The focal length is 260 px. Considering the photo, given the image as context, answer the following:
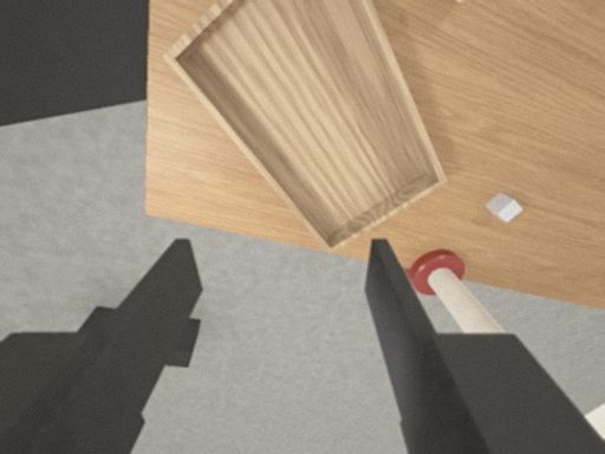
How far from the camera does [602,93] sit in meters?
0.326

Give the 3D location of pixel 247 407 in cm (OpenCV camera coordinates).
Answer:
(-50.0, 163.8, 232.9)

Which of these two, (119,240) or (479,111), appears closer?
(479,111)

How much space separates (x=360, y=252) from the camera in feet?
1.370

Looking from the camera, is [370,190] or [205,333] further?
[205,333]

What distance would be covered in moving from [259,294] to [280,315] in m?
0.239

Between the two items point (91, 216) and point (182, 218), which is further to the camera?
point (91, 216)

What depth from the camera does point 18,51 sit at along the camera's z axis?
0.456 meters

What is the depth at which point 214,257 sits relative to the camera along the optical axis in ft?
4.828

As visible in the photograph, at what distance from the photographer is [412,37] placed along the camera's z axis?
0.906 ft

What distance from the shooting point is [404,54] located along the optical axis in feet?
0.931

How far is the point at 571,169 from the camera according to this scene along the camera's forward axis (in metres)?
0.377

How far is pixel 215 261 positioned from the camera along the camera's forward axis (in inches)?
58.62

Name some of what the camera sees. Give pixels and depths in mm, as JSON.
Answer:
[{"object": "block", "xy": [503, 207], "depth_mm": 368}, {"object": "tray", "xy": [313, 108], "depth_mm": 300}]

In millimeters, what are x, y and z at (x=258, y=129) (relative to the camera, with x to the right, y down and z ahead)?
(-53, -116, 305)

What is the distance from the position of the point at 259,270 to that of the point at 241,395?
4.595ft

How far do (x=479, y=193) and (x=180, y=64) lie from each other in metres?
0.417

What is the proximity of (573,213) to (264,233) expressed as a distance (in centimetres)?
50.3
